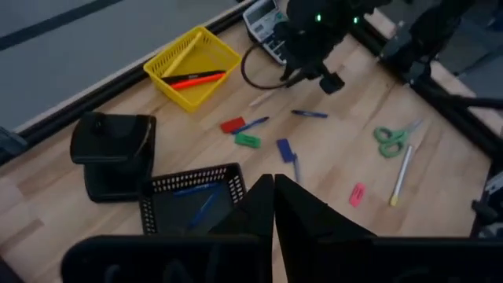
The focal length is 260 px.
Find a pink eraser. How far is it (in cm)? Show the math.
Position in the image: (358, 191)
Edge pixels: (352, 205), (362, 184)
Apparent size = sqrt((362 - 352)^2 + (205 - 184)^2) = 23 px
Real size ≈ 5.0 cm
Distance = focal length * real size / apparent size = 260 * 5.0 / 23 = 56.5 cm
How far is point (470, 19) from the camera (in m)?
2.77
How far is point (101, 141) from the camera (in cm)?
31.8
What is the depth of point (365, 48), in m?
0.71
